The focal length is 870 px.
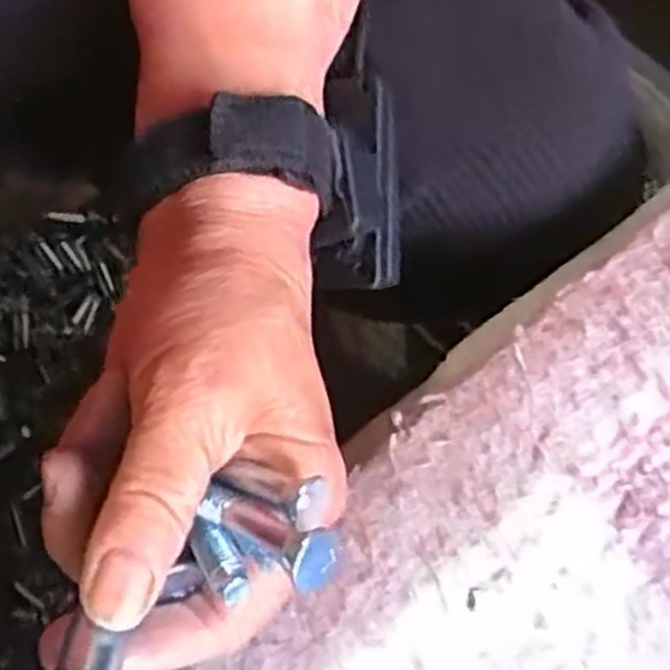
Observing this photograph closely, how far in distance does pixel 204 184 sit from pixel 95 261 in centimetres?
50.8

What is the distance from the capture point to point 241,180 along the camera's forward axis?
0.24 m

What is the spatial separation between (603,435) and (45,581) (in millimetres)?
522

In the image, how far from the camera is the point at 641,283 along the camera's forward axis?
0.894ft

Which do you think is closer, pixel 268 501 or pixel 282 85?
pixel 268 501

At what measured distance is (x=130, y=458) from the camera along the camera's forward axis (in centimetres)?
20.1

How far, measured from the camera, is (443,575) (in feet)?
0.81

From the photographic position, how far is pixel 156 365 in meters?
0.21

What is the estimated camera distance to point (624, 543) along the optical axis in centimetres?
26.2

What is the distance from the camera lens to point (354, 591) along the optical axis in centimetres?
24.6

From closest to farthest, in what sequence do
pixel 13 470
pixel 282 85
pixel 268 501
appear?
pixel 268 501
pixel 282 85
pixel 13 470

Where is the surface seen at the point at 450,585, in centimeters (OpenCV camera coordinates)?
(3.0, 6.7, 24.7)

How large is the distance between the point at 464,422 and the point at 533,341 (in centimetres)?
3.2

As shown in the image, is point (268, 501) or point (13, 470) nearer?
point (268, 501)

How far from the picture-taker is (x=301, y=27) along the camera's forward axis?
0.26 meters

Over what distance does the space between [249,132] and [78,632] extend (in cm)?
13.0

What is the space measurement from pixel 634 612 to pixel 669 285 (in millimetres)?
95

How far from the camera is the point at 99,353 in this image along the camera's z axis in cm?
66.5

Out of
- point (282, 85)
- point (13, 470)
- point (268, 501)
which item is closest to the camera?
point (268, 501)

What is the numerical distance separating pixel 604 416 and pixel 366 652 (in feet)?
0.31

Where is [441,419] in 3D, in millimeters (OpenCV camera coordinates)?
(30, 24, 262)

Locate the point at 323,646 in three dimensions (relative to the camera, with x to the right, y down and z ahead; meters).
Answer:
(-0.004, 0.082, 0.242)
